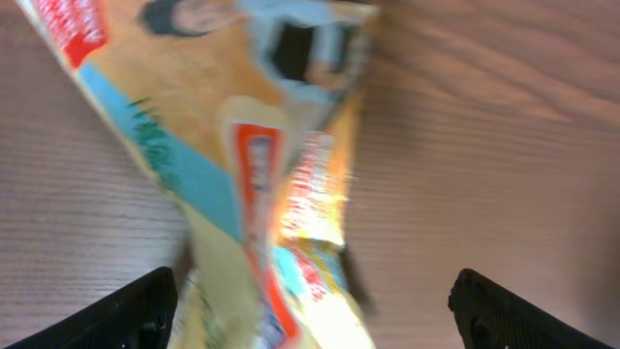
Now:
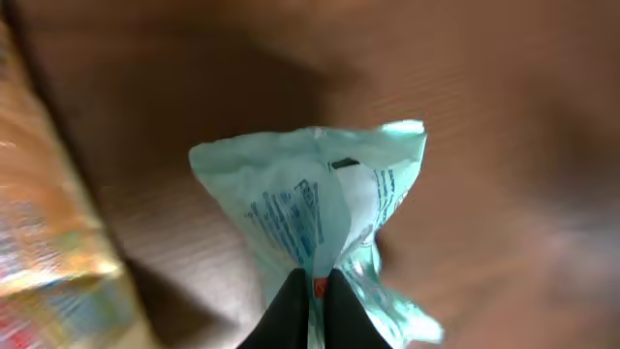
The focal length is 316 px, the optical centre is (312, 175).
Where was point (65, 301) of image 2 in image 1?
[324, 256]
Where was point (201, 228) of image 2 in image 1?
[382, 231]
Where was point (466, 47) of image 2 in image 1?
[581, 174]
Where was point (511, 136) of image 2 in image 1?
[578, 246]
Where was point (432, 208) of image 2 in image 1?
[513, 276]
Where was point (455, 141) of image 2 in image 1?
[546, 235]
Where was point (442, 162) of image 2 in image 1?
[533, 246]
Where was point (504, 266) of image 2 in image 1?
hidden
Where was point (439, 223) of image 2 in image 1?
[512, 288]
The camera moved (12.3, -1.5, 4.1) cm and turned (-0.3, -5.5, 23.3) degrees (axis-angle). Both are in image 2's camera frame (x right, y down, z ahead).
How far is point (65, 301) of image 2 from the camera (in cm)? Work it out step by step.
Match in image 1: (324, 256)
Lens distortion: small
Corrected for the turn = (324, 256) rotated by (0.3, 5.5, -23.3) degrees = (385, 238)
Disparity in x = 385 - 65 = 320 px
Pixels from centre = 385 - 312 = 73 px
Depth = (focal length × move right - pixels from centre × move ahead) / disparity = (316 × 12.3 - 73 × 4.1) / 320 = (3886.8 - 299.3) / 320 = 3587.5 / 320 = 11.2 cm
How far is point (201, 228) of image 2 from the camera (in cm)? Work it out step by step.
Match in image 1: (382, 231)
Lens distortion: small
Corrected for the turn = (382, 231) rotated by (0.3, 5.5, -23.3) degrees = (431, 192)
Disparity in x = 431 - 201 = 230 px
Pixels from centre = 431 - 312 = 119 px
Depth = (focal length × move right - pixels from centre × move ahead) / disparity = (316 × 12.3 - 119 × 4.1) / 230 = (3886.8 - 487.9) / 230 = 3398.9 / 230 = 14.8 cm
